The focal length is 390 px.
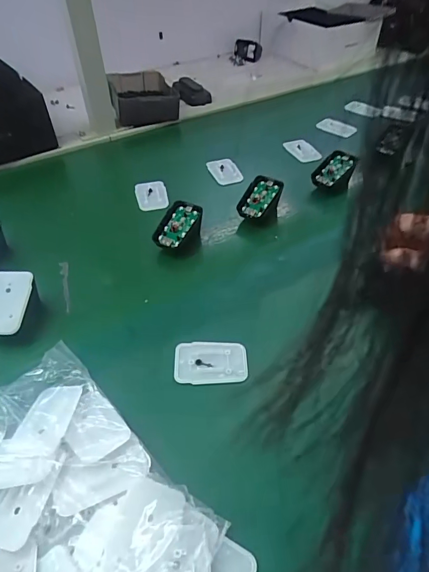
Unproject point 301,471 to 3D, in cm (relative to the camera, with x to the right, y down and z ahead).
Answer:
(7.3, 15.7, 33.3)

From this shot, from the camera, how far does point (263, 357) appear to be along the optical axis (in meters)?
0.479

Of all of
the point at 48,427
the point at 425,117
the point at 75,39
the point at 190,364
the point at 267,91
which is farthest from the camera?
the point at 267,91

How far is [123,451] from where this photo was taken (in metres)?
0.311

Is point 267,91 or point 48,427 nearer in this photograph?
point 48,427

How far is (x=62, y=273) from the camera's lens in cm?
48.1

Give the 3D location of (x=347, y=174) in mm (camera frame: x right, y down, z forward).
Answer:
(200, -168, 593)

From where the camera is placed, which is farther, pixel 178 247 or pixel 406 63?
pixel 406 63

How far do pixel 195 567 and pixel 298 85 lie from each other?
2.983 ft

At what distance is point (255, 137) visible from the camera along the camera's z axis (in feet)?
2.797

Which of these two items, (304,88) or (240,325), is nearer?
(240,325)

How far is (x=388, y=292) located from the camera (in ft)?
1.470

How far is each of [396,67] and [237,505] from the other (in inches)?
44.19

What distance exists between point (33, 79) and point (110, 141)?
14.13 inches

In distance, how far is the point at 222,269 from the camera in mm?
517

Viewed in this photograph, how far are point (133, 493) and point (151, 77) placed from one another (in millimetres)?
780

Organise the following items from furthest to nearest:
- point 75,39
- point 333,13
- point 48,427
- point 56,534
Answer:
point 333,13 → point 75,39 → point 48,427 → point 56,534

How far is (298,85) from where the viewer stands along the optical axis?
0.880 meters

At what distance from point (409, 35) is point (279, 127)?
0.466 m

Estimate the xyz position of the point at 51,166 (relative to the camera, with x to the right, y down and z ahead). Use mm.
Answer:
(-269, -197, 650)

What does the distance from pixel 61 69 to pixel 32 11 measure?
13.2 centimetres

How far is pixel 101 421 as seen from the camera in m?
0.327

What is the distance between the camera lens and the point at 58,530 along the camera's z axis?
0.283m
